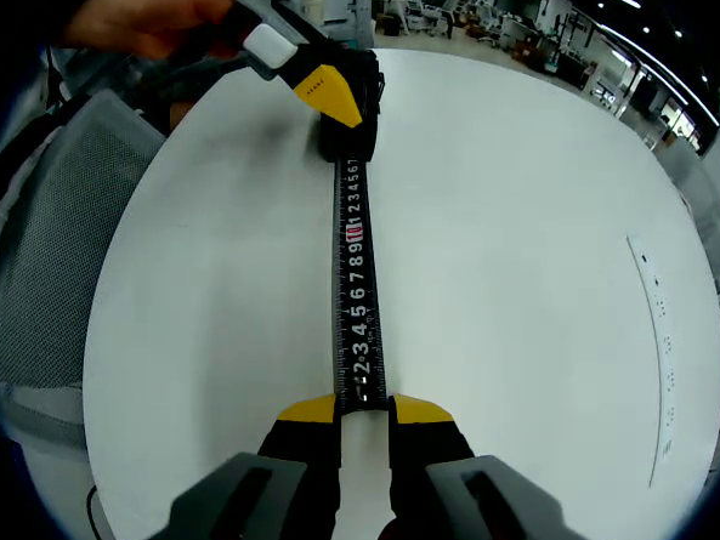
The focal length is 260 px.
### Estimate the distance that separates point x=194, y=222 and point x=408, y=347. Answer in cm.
Somewhere around 19.2 centimetres.

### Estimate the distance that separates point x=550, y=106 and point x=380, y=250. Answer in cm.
Somewhere around 44.3 centimetres.

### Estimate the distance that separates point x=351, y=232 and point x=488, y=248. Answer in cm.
Somewhere around 9.5 centimetres.

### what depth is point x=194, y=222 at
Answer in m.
It's roughly 0.182 metres from the lens.

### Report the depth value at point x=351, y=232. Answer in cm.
15.8 centimetres from the camera.

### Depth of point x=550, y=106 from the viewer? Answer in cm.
28.8 centimetres from the camera.

